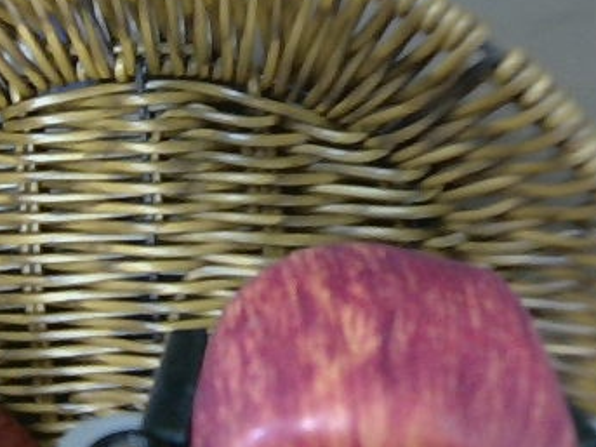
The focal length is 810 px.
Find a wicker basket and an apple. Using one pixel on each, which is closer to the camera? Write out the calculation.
Wicker basket: pixel (14, 164), depth ~ 20.1 cm
Apple: pixel (377, 392), depth ~ 10.9 cm
Compare the depths: 10.9 < 20.1
Closer: apple
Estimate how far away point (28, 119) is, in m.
0.197
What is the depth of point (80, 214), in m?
0.203
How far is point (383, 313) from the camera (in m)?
0.118
